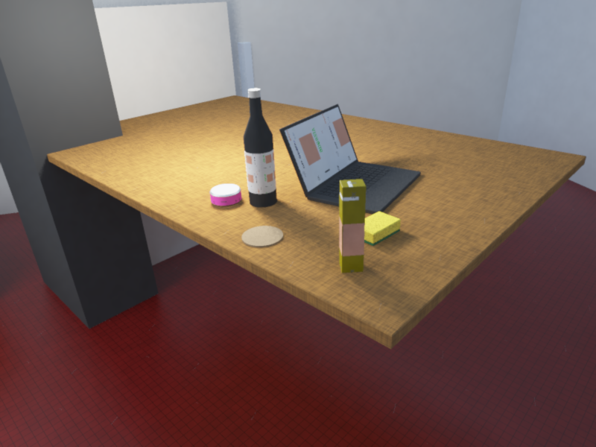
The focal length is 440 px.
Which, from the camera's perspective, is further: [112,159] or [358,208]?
[112,159]

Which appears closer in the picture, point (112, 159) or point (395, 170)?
point (395, 170)

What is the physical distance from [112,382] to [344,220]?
4.531 ft

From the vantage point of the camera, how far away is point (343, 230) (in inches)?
33.35

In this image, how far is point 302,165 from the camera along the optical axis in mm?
1214

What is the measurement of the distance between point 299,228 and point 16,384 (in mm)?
1459

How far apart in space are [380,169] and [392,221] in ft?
1.28

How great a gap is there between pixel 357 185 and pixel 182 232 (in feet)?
1.69

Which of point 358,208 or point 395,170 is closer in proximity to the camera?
point 358,208

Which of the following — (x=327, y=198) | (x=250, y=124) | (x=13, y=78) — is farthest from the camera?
(x=13, y=78)

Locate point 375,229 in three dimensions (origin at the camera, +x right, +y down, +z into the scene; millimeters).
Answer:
(173, 14, 984)

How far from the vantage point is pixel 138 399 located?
1667 millimetres

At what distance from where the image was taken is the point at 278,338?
6.346ft

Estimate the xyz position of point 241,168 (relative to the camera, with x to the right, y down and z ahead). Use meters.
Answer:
(-0.188, -0.181, 1.462)

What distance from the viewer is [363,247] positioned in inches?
34.15

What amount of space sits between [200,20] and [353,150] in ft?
4.47

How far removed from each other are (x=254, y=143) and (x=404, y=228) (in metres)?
0.42

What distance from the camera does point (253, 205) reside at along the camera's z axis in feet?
3.91

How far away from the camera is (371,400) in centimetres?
162.2

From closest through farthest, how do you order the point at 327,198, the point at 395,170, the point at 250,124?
the point at 250,124
the point at 327,198
the point at 395,170

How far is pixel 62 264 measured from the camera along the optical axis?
1.94 metres

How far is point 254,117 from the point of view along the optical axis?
3.599 feet

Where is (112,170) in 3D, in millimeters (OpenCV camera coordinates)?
(-627, -177, 1493)
